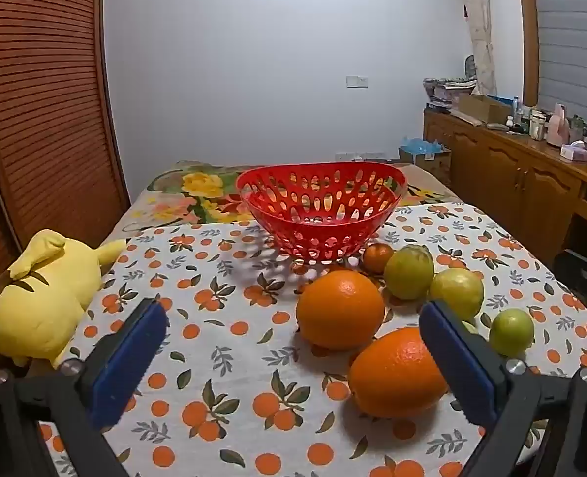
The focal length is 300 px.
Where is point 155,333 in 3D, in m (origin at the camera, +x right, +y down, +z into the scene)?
(-0.050, 0.035, 0.098)

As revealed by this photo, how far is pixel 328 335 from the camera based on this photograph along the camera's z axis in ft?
0.867

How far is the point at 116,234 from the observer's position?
0.967m

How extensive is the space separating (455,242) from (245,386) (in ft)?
1.270

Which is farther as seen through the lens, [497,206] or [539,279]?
[497,206]

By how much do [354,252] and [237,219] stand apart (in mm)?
788

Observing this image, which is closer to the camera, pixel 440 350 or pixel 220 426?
pixel 440 350

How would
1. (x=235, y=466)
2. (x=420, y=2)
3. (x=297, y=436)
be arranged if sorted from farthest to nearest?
(x=420, y=2), (x=297, y=436), (x=235, y=466)

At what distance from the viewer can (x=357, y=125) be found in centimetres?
224.6

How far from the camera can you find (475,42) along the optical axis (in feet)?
5.155

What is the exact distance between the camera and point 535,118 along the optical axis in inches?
49.32

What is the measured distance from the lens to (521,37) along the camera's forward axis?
124.0cm

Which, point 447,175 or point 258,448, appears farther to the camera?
point 447,175

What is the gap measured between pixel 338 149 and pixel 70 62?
6.577 ft

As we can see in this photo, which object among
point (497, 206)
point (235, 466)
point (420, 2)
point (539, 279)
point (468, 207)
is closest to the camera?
point (235, 466)

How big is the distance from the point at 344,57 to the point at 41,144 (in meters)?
2.048

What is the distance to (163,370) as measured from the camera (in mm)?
272

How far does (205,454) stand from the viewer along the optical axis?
19.7 cm

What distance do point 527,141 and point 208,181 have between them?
5.803 feet

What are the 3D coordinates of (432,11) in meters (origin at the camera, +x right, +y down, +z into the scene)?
(1.138, -1.811, 1.729)

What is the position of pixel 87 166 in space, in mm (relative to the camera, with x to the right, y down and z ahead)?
(-814, -267, 961)

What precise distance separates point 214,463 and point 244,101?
2.255 meters

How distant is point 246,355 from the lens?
0.964 feet
